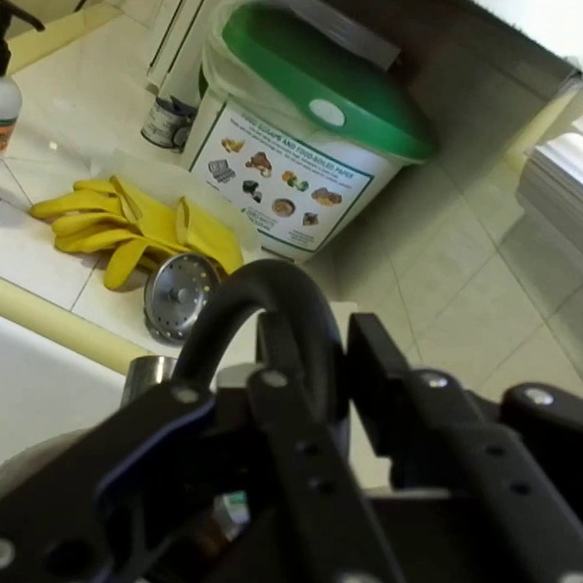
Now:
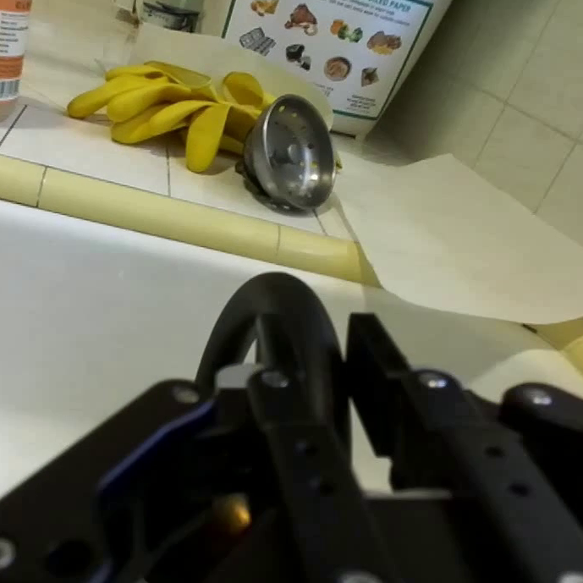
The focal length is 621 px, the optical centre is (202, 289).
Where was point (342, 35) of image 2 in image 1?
[291, 183]
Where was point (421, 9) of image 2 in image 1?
[363, 179]
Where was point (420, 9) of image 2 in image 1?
[361, 178]
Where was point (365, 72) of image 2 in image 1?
[307, 215]
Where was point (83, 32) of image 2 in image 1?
[101, 109]
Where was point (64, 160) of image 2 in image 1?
[1, 263]
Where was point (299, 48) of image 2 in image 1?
[254, 184]
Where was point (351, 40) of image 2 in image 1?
[298, 189]
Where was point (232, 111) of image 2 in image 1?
[149, 247]
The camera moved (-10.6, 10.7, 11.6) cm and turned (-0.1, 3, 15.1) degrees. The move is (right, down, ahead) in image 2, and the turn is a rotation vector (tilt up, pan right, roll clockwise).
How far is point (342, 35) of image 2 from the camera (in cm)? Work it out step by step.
Match in image 1: (291, 183)
Lens distortion: small
With the camera's turn undone = (291, 183) rotated by (0.1, -3, -15.1) degrees = (228, 167)
Parallax in y = 167 - 35 = 132 px
Pixels from centre = 167 - 289 = -122 px
Depth = (focal length * move down - pixels from centre * move ahead) / parallax = (621 * 10.7 - (-122) * 11.6) / 132 = (6644.7 - (-1415.2)) / 132 = 8059.9 / 132 = 61.1 cm
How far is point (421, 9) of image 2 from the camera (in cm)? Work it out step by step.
Match in image 1: (363, 179)
Lens distortion: small
With the camera's turn undone = (363, 179) rotated by (0.1, -3, -15.1) degrees = (295, 146)
Parallax in y = 146 - 9 = 137 px
Pixels from centre = 146 - 289 = -143 px
Depth = (focal length * move down - pixels from centre * move ahead) / parallax = (621 * 10.7 - (-143) * 11.6) / 137 = (6644.7 - (-1658.8)) / 137 = 8303.5 / 137 = 60.6 cm
